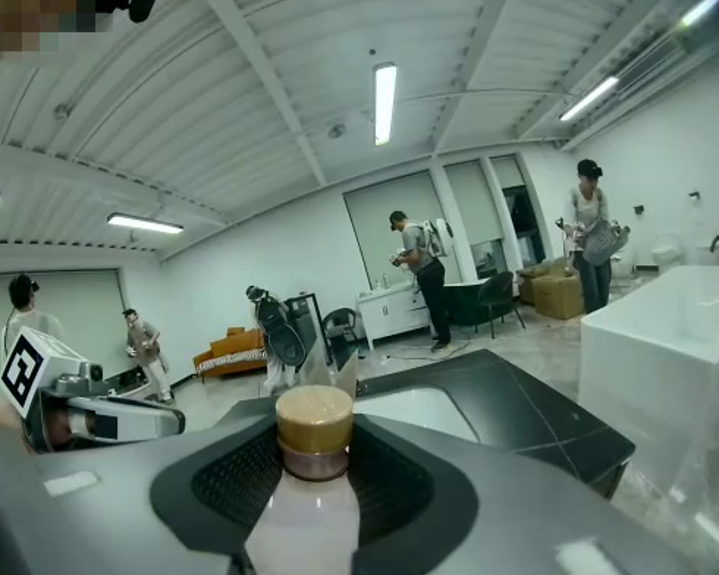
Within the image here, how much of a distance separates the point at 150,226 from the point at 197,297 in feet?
6.62

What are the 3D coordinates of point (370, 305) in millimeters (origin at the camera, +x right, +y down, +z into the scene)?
(159, 257, 3145)

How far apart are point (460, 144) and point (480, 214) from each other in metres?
1.23

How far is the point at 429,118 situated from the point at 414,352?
3.13 metres

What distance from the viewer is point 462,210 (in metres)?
3.73

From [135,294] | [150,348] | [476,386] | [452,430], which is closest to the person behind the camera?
[452,430]

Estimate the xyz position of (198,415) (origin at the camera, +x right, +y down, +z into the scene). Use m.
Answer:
(-1.898, 1.535, 1.966)

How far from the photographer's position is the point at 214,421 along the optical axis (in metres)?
1.82

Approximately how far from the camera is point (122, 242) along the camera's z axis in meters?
2.56

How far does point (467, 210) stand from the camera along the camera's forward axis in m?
3.73

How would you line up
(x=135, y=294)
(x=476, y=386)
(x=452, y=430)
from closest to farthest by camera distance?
(x=452, y=430), (x=476, y=386), (x=135, y=294)

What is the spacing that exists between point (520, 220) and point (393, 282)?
2625 millimetres

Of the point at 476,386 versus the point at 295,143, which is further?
the point at 295,143

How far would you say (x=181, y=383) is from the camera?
3.37m

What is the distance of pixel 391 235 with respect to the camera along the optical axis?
374.3cm

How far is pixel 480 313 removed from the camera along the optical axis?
9.521 feet

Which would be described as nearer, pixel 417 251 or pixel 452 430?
pixel 452 430

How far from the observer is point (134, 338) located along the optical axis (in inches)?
88.85

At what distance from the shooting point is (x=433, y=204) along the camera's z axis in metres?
3.73

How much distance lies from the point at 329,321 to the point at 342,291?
564mm

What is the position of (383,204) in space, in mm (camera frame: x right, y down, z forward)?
(429, -1411, 3736)

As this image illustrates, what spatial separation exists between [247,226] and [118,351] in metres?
3.28
